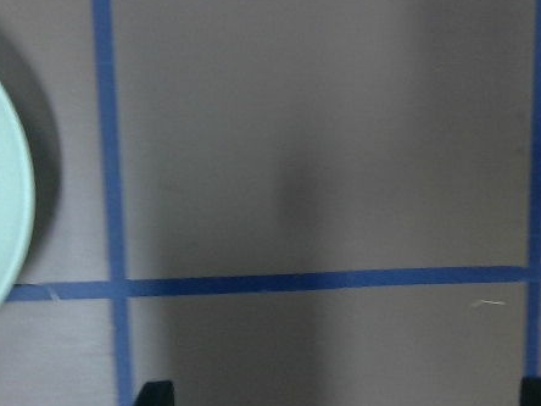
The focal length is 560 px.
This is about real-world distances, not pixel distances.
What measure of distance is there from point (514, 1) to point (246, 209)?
0.625 ft

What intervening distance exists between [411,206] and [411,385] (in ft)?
0.356

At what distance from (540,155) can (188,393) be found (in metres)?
0.247

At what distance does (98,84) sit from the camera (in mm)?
304

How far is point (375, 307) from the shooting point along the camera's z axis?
1.079ft

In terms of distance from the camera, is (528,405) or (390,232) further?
(390,232)

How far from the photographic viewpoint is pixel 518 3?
307 millimetres

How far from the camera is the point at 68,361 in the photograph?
1.067 feet

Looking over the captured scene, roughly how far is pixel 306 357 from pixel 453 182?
0.133 metres

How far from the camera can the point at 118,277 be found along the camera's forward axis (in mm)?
320

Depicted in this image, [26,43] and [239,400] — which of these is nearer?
[26,43]

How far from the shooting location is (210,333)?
0.327 m

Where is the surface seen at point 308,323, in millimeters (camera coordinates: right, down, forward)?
(22, 70, 329)

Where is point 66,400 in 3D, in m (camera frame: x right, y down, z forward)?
(-0.115, 0.112, 0.329)

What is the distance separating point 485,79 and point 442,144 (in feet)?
0.143

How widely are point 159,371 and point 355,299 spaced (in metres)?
0.120

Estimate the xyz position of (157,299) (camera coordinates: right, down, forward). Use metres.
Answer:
(-0.063, 0.054, 0.323)

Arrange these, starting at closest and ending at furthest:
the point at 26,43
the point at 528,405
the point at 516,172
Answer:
the point at 528,405
the point at 26,43
the point at 516,172

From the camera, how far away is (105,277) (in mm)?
319

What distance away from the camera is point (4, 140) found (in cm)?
29.5

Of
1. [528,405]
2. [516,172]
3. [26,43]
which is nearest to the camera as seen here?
[528,405]

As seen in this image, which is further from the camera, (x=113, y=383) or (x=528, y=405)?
(x=113, y=383)

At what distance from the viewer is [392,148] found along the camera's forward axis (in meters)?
0.316
